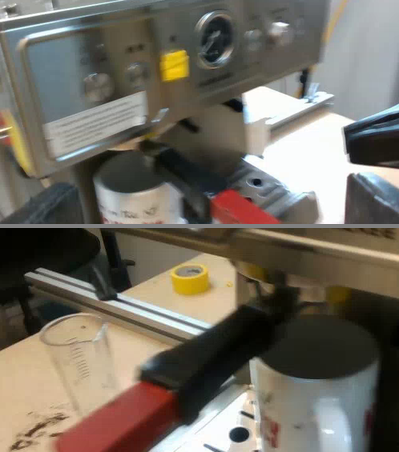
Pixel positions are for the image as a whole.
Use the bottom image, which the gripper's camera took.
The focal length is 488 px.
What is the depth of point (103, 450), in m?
0.179
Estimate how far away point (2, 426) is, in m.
0.501
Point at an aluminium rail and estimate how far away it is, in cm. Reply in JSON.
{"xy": [119, 306], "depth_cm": 65.0}
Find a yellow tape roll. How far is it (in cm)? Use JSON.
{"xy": [190, 278], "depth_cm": 71.8}
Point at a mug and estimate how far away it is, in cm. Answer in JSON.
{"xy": [316, 398], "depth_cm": 28.7}
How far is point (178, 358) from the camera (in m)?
0.218
